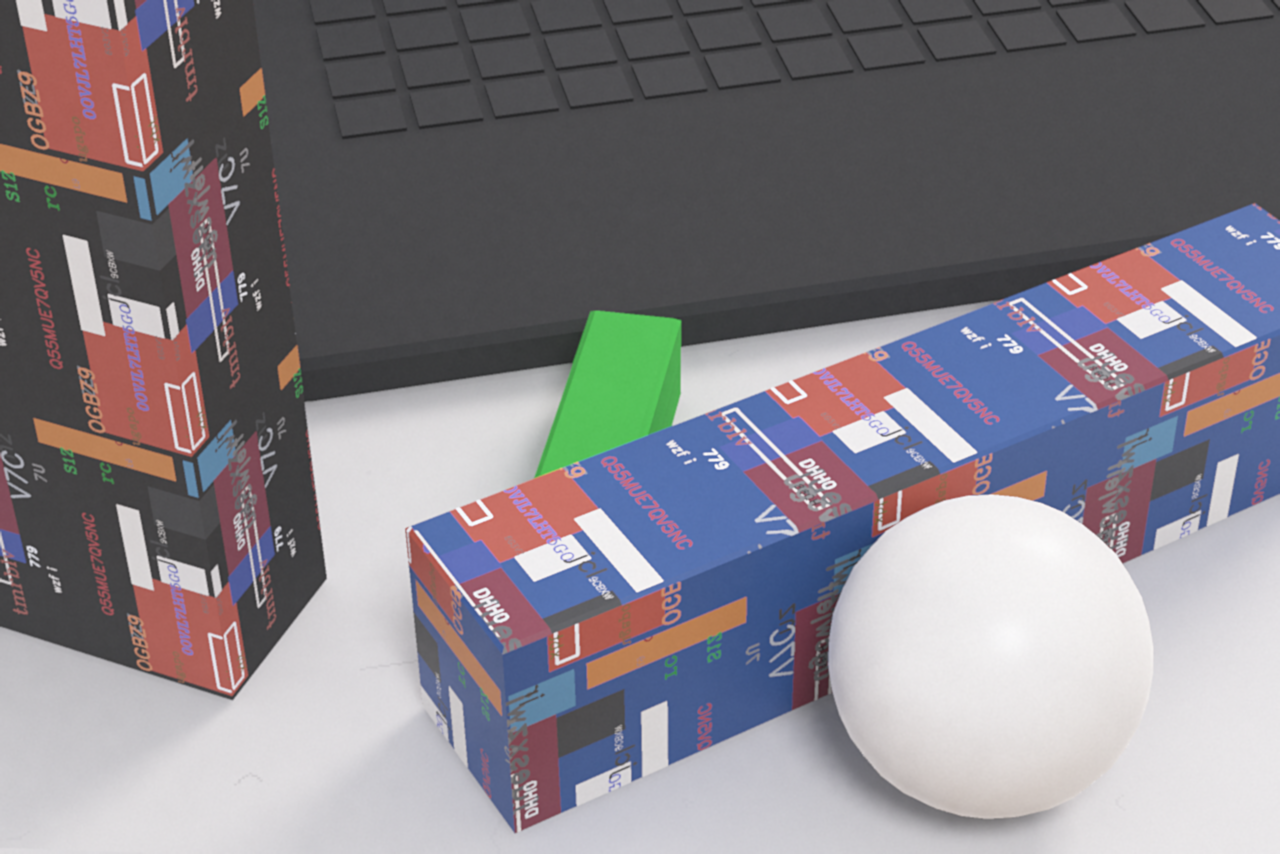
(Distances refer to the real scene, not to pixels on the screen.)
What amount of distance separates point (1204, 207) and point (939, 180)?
6.2 centimetres

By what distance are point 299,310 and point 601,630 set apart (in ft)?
0.51

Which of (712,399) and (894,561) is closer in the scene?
(894,561)

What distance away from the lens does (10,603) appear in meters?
0.47

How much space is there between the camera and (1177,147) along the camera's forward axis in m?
0.59

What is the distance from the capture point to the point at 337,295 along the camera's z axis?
54.5cm

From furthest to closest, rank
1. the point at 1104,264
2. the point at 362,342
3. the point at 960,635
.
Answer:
the point at 362,342
the point at 1104,264
the point at 960,635

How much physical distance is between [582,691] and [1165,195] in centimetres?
22.3

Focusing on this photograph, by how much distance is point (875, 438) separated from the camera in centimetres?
44.9

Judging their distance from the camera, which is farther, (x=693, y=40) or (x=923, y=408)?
(x=693, y=40)

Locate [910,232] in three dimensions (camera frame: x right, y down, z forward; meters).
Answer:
(0.062, -0.045, 0.561)

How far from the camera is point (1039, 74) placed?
61.4 cm

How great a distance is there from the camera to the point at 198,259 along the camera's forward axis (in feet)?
1.34

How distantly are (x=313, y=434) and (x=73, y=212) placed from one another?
13.4 centimetres

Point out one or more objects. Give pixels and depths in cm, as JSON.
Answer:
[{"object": "box", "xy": [793, 483], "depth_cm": 43.9}]

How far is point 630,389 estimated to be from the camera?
1.639ft

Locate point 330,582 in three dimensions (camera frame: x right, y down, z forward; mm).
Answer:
(-62, 31, 489)

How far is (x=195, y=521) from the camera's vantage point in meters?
0.43
